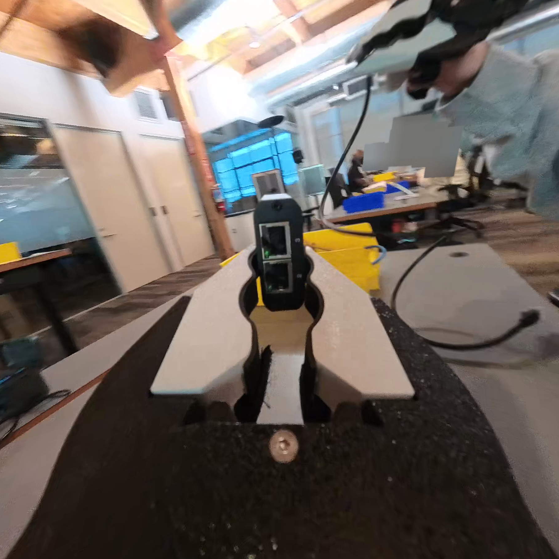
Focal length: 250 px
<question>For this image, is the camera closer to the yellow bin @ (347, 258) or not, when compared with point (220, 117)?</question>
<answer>yes</answer>
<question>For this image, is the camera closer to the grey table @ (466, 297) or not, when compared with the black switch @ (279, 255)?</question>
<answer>no</answer>
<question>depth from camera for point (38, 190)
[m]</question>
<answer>3.042 metres</answer>
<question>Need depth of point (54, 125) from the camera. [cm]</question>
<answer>315.3 centimetres</answer>
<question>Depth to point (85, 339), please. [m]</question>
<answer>2.455 metres</answer>
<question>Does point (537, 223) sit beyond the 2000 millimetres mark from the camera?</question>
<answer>yes</answer>
